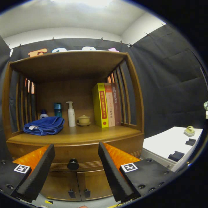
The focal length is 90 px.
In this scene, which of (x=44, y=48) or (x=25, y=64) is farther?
(x=44, y=48)

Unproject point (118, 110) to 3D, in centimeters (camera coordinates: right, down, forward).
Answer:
(9.1, 4.8, 60.0)

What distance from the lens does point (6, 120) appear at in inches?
9.01

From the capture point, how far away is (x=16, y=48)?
0.911 meters

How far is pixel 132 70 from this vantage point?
42.5 cm

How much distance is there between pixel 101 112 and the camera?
1.865 ft

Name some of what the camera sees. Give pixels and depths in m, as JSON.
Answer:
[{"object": "wooden cabinet", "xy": [74, 150], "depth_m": 0.276}, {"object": "white pump bottle", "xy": [71, 114], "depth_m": 0.651}, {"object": "blue towel", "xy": [43, 126], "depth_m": 0.389}, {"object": "countertop", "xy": [77, 134], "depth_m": 0.413}]

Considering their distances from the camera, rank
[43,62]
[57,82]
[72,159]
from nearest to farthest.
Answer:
[72,159], [43,62], [57,82]

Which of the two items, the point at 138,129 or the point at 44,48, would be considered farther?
the point at 44,48

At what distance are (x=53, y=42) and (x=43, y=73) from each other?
4.638 ft

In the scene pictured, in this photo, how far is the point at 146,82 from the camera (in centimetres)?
158.0

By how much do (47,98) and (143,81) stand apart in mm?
1568

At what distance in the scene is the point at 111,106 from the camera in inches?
23.15

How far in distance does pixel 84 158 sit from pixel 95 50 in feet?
1.686

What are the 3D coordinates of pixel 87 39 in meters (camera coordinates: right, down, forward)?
(-0.200, -1.495, 1.482)

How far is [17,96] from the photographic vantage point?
342 millimetres

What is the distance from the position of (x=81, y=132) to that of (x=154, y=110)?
54.80 inches

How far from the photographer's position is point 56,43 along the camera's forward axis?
1218 mm
